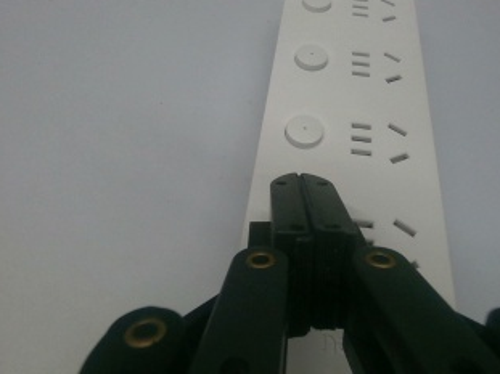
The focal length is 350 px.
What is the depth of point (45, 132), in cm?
17.6
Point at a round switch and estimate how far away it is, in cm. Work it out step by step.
Position in the image: (304, 132)
Edge pixels: (285, 132), (322, 132)
Span in the image = 322 - 285 = 37 px
Real span ~ 1.3 cm
Depth = focal length * real span / span in the image = 350 * 1.3 / 37 = 12.3 cm
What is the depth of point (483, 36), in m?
0.230
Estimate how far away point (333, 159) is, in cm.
12.2
